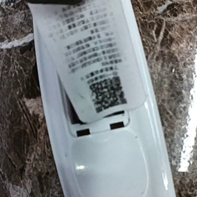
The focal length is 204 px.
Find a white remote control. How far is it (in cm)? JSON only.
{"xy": [115, 171], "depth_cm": 7.6}
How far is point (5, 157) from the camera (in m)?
0.098
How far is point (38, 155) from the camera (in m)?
0.098
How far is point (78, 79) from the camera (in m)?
0.060
